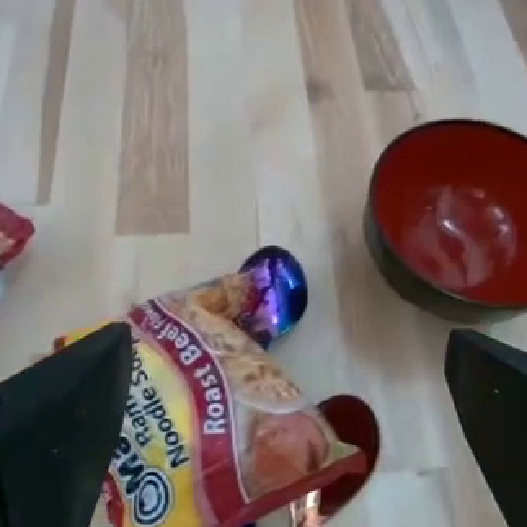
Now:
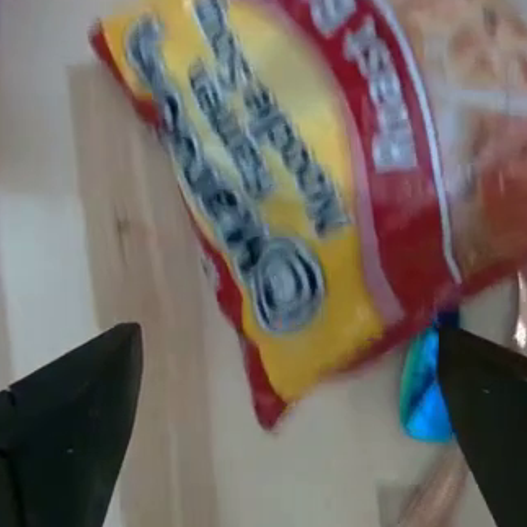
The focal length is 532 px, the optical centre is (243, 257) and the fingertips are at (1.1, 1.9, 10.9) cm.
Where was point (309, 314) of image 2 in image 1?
[163, 517]
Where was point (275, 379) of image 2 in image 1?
out of view
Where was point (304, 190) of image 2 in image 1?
[167, 442]
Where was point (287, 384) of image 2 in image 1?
out of view
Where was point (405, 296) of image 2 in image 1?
[217, 509]
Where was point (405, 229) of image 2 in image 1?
[218, 469]
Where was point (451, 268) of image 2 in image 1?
[242, 493]
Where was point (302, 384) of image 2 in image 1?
out of view
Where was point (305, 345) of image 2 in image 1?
out of view
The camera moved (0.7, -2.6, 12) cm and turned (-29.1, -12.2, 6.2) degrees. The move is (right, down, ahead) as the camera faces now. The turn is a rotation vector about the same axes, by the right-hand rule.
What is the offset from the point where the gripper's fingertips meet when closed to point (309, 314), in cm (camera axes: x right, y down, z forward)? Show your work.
Match in image 1: (163, 517)
Lens distortion: small
Corrected for the turn = (163, 517) rotated by (29.1, 12.2, -6.2) degrees = (293, 228)
Shift in y = 228 − 314 = -86 px
Pixels from centre = 228 − 257 = -29 px
Depth = (focal length × move down − pixels from centre × move ahead) ÷ shift = (532 × (-2.6) − (-29) × 12) ÷ (-86) = (-1383.2 − (-348)) ÷ (-86) = -1035.2 ÷ (-86) = 12.0 cm
Right of the camera = (x − centre x) × depth ÷ focal length = (309 − 243) × 12.0 ÷ 532 = 1.5 cm
Down from the camera = (y − centre y) × depth ÷ focal length = (314 − 257) × 12.0 ÷ 532 = 1.3 cm
Offset = (right, down, depth) − fingertips = (1.5, 1.3, 12.0) − (1.1, 1.9, 10.9) = (0.4, -0.6, 1.1) cm
If I closed now, would that point be between the fingertips? maybe
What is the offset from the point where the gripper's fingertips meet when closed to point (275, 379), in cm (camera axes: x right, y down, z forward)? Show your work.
Match in image 1: out of view, so can't triangulate
Estimated depth ≈ 13.2 cm
Right of the camera = (x − centre x) × depth ÷ focal length = (275 − 243) × 13.2 ÷ 532 = 0.8 cm
Down from the camera = (y − centre y) × depth ÷ focal length = (379 − 257) × 13.2 ÷ 532 = 3.0 cm
Offset = (right, down, depth) − fingertips = (0.8, 3.0, 13.2) − (1.1, 1.9, 10.9) = (-0.3, 1.1, 2.3) cm
If I closed now, would that point be between the fingertips? no
